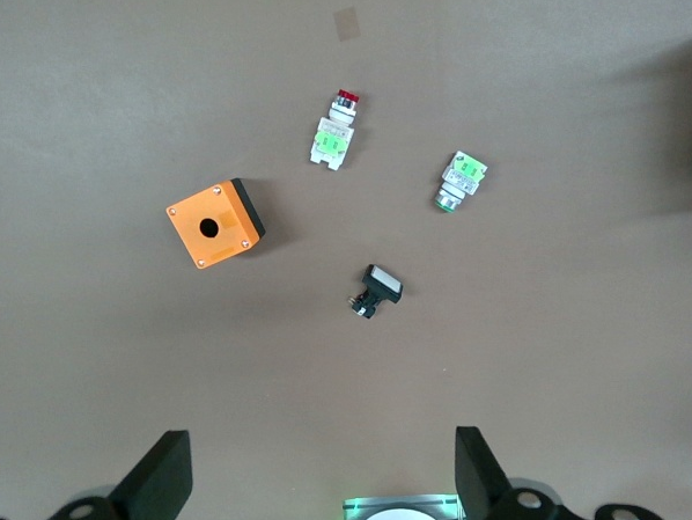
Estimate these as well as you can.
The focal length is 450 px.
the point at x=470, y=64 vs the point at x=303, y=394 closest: point at x=470, y=64
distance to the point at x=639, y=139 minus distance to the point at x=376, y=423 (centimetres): -14.0
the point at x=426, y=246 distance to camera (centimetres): 54.8
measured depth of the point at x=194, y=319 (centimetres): 60.5
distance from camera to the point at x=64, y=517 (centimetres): 10.2
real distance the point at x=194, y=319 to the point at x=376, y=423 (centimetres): 29.2
